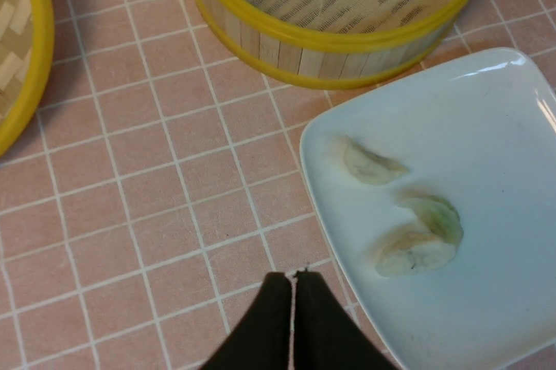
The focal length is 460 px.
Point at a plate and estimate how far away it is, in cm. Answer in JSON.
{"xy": [469, 119], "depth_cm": 41.0}
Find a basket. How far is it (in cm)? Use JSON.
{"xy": [325, 44], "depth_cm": 35.2}
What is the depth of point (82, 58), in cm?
40.4
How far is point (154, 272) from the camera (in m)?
0.358
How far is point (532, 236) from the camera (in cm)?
38.5
